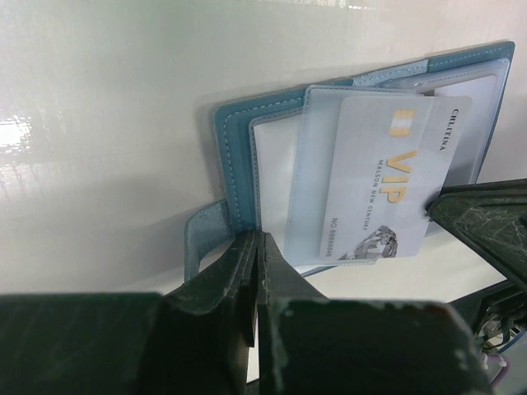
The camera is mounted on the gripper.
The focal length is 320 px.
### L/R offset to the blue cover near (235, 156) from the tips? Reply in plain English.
Approximately 0.8 cm left.

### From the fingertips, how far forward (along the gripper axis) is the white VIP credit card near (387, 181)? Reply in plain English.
That'd be 1.5 cm.

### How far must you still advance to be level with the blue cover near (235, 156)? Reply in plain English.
0.9 cm from the fingertips.

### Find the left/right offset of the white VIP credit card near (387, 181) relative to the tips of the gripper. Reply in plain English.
For the white VIP credit card near (387, 181): 5.8 cm right.

